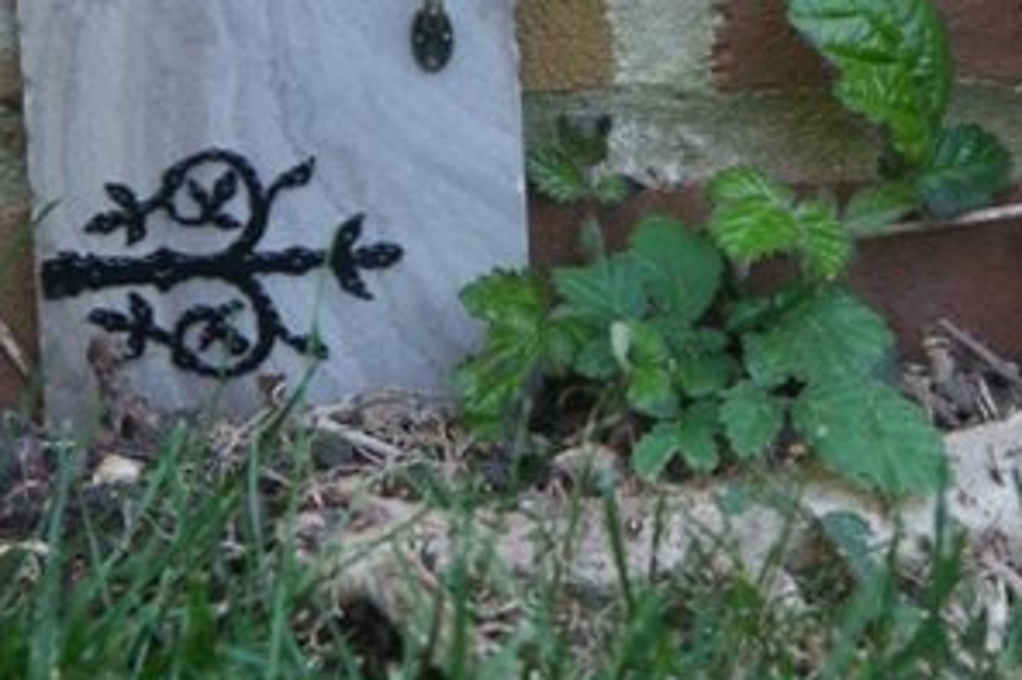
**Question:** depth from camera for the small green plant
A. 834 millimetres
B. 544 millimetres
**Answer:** B

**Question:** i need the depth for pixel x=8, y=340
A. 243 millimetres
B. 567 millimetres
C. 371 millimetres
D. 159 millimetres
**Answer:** B

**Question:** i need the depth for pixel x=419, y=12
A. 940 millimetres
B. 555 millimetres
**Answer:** B

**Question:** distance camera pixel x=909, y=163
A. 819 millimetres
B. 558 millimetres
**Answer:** B

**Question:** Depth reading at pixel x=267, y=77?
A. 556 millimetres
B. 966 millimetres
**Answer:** A

